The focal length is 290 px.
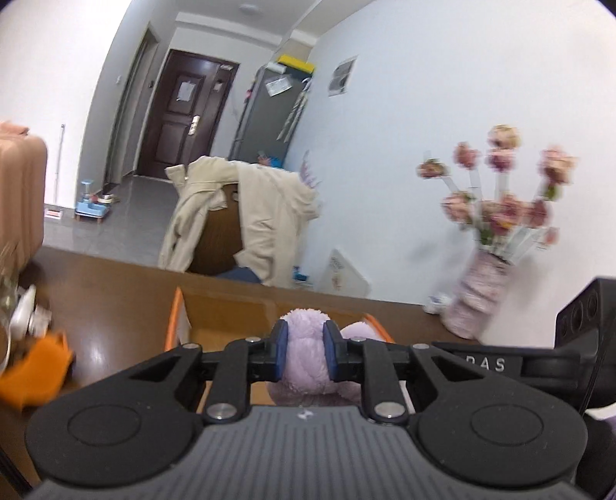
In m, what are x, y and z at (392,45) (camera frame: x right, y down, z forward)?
(0.521, -1.294, 1.356)

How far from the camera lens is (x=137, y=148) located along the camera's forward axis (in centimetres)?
365.5

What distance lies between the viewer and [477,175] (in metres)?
0.820

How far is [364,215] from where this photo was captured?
1.433 meters

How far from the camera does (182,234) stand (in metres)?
0.965

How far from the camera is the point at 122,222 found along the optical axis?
2283mm

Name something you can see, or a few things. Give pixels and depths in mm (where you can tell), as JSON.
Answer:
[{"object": "beige coat", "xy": [246, 219], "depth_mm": 1056}, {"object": "open cardboard box", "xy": [231, 308], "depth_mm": 423}, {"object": "lilac plush toy", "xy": [304, 348]}]

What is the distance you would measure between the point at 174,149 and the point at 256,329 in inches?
170.83

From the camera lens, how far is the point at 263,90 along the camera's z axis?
2509mm

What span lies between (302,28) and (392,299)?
10.893ft

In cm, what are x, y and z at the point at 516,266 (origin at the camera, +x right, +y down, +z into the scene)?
(59.3, 2.8, 65.8)

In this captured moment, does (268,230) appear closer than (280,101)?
Yes

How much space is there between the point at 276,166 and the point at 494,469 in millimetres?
2888

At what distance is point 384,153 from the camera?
4.386ft

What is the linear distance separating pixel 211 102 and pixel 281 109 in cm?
185.0

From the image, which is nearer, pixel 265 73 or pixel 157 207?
pixel 265 73

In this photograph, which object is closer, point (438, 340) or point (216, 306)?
point (216, 306)

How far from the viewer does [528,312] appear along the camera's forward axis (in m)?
0.597
